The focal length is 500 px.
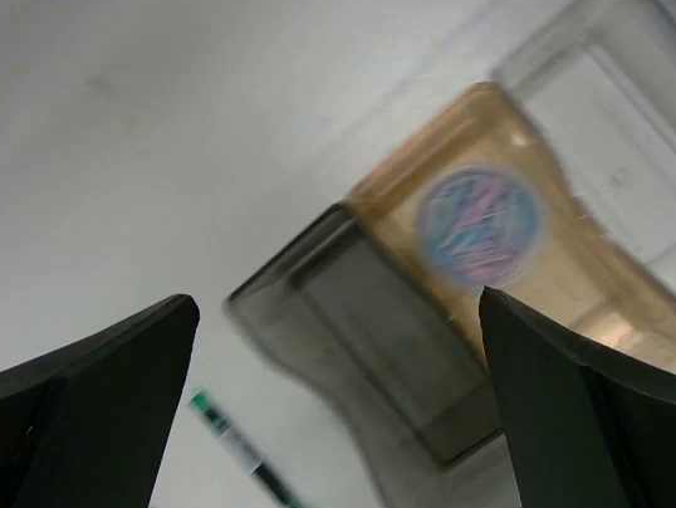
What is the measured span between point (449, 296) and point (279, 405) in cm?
13.9

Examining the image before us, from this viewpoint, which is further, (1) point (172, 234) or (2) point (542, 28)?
(1) point (172, 234)

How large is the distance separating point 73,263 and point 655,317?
35.1cm

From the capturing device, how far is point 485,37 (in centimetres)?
26.2

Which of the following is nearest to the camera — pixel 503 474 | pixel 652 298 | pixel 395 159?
pixel 395 159

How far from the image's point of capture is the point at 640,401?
0.222 feet

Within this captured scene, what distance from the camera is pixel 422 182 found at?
22.2 centimetres

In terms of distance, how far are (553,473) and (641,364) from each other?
27 mm

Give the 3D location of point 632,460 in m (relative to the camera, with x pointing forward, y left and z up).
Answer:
(0.068, -0.041, -0.029)

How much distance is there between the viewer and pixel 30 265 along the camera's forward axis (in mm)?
336

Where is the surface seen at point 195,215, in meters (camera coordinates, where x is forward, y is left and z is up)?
(0.308, 0.088, 0.024)

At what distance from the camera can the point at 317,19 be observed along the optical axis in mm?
281

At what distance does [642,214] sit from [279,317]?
211mm

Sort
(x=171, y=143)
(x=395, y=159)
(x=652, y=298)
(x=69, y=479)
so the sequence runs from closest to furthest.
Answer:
(x=69, y=479) → (x=395, y=159) → (x=652, y=298) → (x=171, y=143)

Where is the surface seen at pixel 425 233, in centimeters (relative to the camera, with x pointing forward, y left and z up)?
(22.6, -4.0, 1.0)

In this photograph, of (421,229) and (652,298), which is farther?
(652,298)

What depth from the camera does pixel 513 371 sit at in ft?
0.39

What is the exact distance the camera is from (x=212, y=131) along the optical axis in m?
0.30

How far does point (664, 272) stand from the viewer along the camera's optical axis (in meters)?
0.26

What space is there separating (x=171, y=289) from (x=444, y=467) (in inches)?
7.76

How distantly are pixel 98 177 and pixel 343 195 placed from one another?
0.16m

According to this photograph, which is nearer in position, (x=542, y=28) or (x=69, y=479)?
(x=69, y=479)

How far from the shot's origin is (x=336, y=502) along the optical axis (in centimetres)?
30.7
